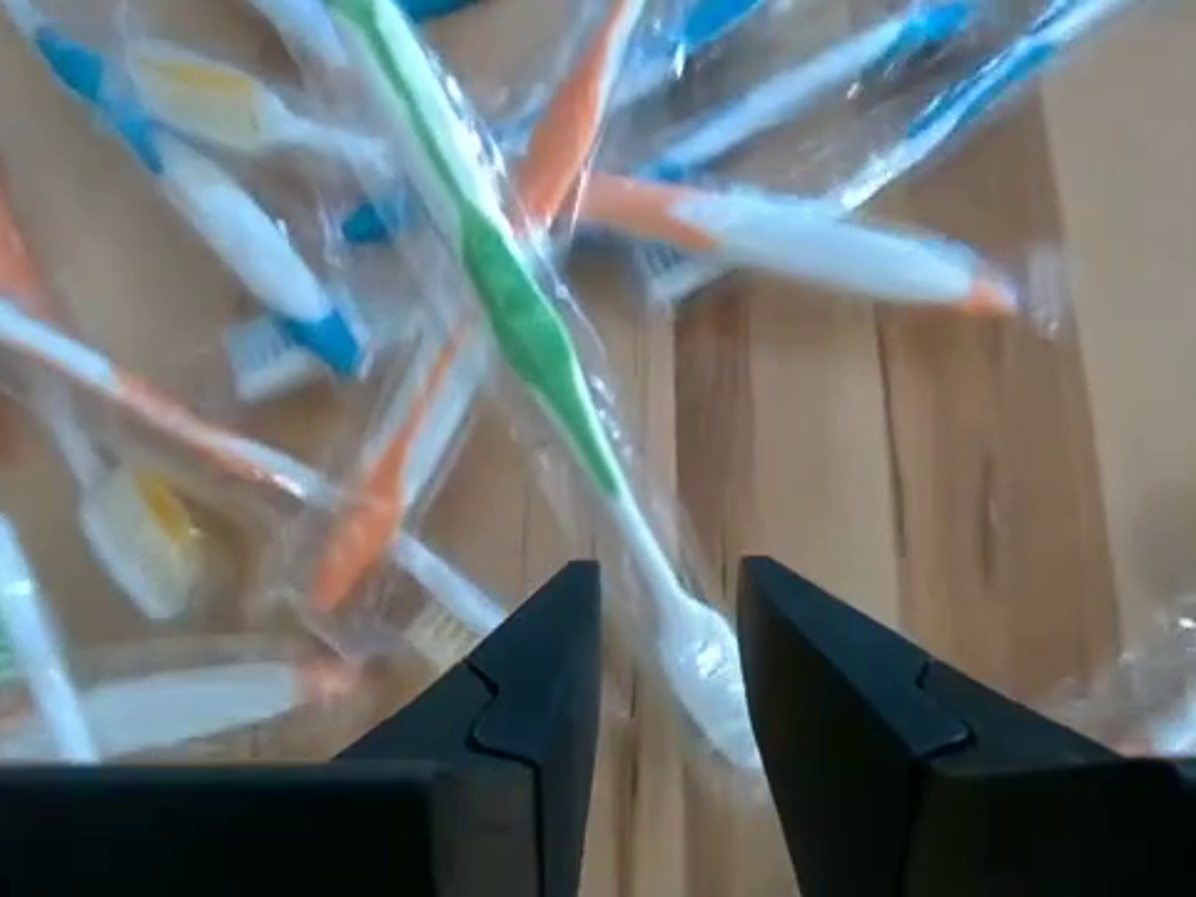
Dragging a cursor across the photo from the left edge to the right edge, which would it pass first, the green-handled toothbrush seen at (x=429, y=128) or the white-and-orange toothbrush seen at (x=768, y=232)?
the green-handled toothbrush
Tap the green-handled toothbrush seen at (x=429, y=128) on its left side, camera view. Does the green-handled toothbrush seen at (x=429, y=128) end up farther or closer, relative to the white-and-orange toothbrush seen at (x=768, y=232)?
closer
